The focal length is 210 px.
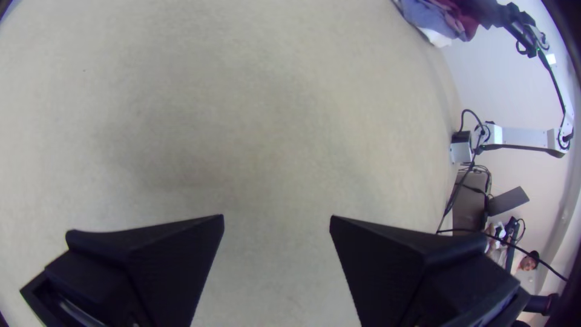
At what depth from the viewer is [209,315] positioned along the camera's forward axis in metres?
0.145

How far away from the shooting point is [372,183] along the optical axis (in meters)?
0.231

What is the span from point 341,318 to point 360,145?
226mm

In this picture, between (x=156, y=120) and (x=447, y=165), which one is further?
(x=447, y=165)

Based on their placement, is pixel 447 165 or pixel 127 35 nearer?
pixel 127 35

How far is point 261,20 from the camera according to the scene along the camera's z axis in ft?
0.558

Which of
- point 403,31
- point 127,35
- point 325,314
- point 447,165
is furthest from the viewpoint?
point 447,165

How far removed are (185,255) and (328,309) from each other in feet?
0.704

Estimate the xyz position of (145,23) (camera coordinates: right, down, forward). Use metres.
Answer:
(-0.113, -0.124, 0.122)

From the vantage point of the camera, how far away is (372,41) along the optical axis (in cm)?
24.8

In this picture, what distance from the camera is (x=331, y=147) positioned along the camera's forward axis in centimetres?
20.2

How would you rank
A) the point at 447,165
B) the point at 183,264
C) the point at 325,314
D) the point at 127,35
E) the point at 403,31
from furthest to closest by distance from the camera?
1. the point at 447,165
2. the point at 403,31
3. the point at 325,314
4. the point at 127,35
5. the point at 183,264

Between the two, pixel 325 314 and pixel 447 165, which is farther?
pixel 447 165

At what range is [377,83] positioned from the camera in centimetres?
24.4

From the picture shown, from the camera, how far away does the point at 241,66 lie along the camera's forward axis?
0.162 m

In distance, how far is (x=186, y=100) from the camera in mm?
143

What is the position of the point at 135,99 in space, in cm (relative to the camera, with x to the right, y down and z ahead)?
(-10.5, -5.1, 12.5)

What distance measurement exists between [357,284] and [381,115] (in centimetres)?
22.9

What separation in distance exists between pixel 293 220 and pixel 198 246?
11.4 centimetres

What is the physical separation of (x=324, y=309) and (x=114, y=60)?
0.327 metres

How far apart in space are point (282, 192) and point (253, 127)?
2.35 inches

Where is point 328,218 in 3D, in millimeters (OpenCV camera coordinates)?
(53, 51, 200)

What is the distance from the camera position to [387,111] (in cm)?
24.9
